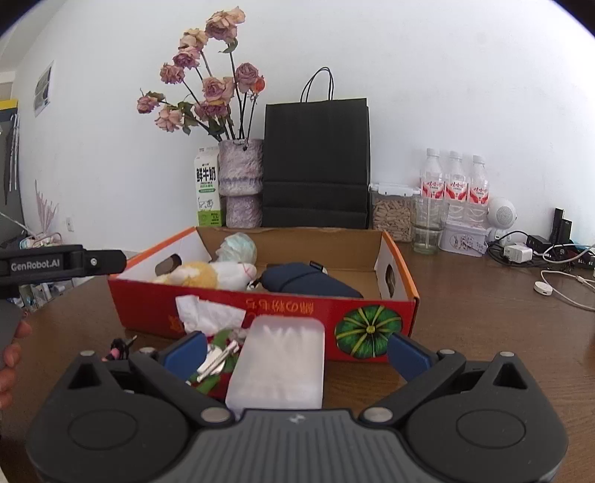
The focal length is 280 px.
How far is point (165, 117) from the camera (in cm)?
54.6
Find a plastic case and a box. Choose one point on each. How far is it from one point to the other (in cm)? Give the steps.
Plastic case: at (278, 362), depth ≈ 18.8 cm
Box: at (260, 312), depth ≈ 23.7 cm
Offset in the image plane ≈ 3.4 cm
Depth offset = 23.7 - 18.8 = 4.9 cm
Total distance = √(offset in the image plane² + depth offset²) = √(3.4² + 4.9²) = 6.0 cm
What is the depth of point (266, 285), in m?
0.329
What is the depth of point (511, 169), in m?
0.531
